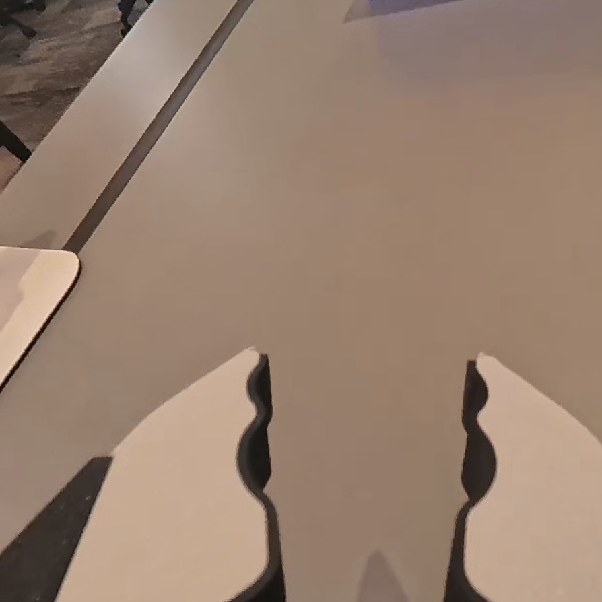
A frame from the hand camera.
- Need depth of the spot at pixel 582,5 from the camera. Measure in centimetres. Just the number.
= 34.9
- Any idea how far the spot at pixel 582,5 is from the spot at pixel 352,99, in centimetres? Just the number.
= 15.1
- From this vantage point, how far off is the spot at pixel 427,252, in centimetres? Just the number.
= 28.1
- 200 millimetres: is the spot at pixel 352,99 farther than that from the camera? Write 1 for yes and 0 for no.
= 1
